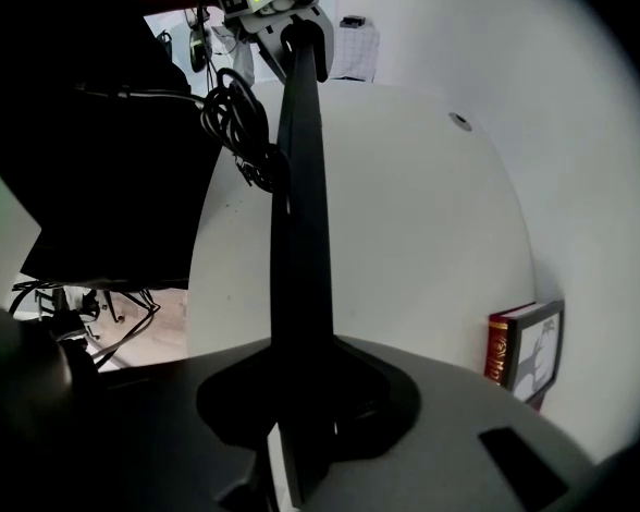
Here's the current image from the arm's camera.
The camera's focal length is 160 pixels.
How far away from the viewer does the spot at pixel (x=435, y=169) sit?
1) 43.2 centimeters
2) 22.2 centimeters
2
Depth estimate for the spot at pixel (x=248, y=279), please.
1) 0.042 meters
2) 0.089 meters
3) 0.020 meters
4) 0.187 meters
4
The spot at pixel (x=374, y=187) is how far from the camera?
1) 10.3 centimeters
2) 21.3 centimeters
2
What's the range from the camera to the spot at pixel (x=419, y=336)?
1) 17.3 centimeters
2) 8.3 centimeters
1
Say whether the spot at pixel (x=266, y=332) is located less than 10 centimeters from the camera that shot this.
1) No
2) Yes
1
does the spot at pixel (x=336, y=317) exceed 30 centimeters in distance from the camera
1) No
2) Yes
1
